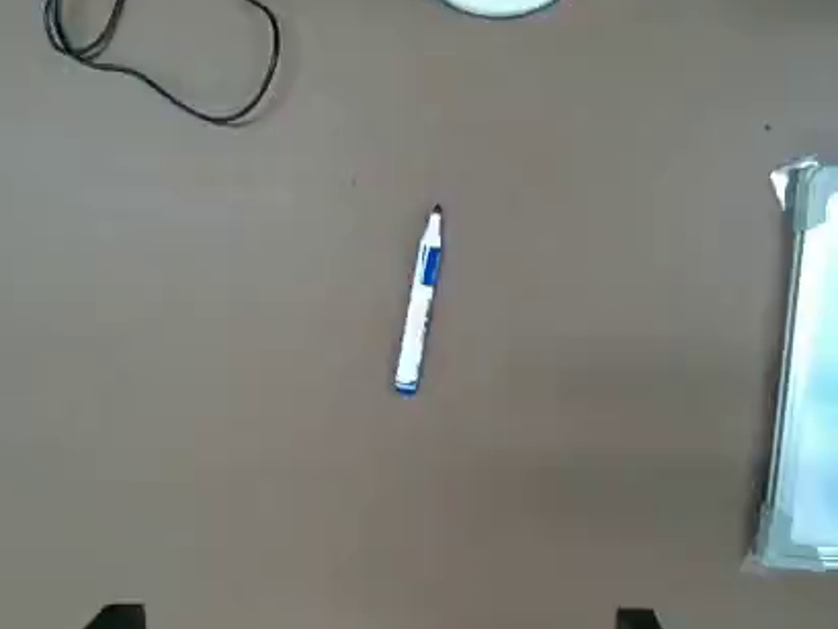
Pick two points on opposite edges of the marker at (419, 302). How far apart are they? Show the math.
Physical size ≈ 13.7 cm
Edges: (403, 394), (438, 205)
Size in the image = √((438 - 403)² + (394 - 205)²) = 192 px
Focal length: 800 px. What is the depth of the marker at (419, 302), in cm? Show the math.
Distance = focal length × physical size / size in the image = 800 × 13.7 / 192 = 57.1 cm
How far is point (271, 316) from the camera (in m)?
0.574
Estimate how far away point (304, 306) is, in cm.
57.4
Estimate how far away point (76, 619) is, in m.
0.595
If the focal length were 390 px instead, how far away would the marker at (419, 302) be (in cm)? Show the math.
Distance = focal length × physical size / size in the image = 390 × 13.7 / 192 = 27.8 cm
